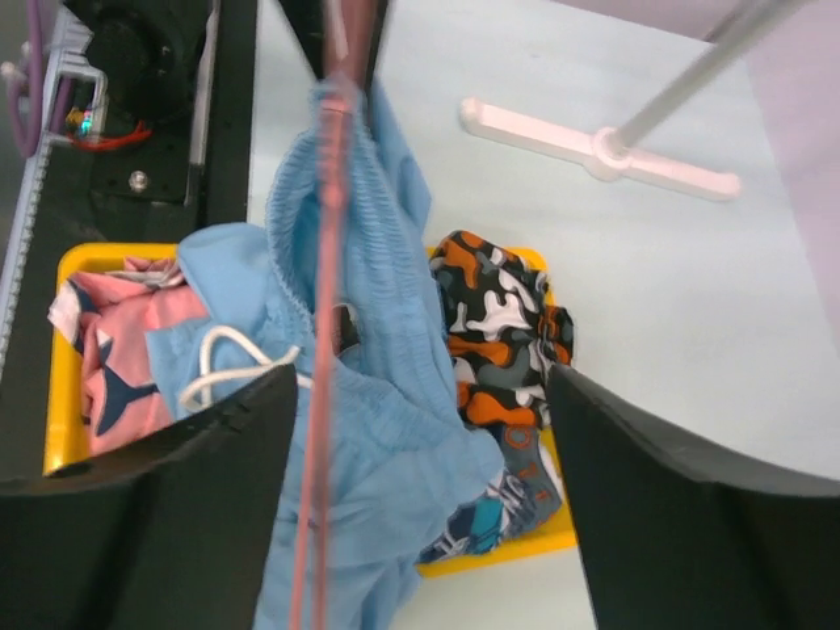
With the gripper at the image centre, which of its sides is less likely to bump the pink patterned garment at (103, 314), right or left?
right
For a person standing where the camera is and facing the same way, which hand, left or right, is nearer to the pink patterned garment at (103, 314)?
left
